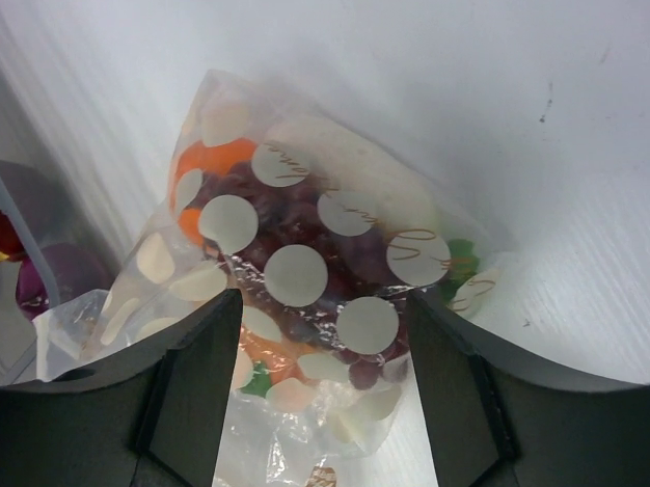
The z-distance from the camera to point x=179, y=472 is 3 in.
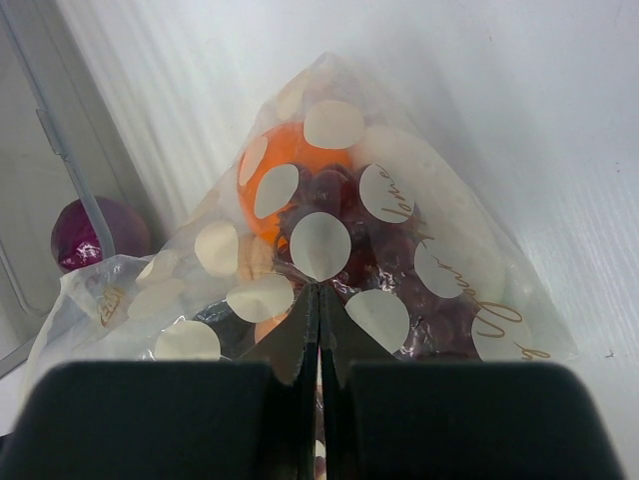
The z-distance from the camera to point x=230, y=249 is 7 in.
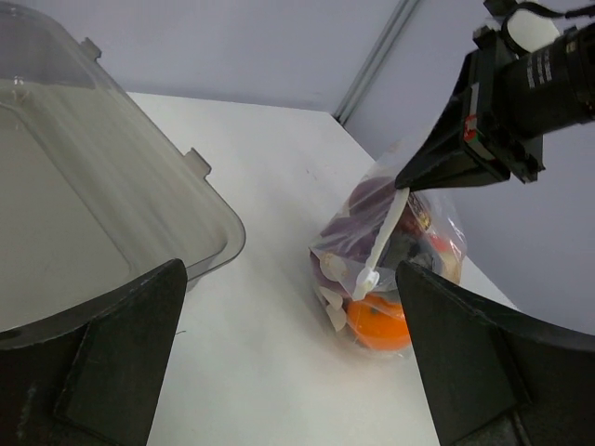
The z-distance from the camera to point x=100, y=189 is 16 in.
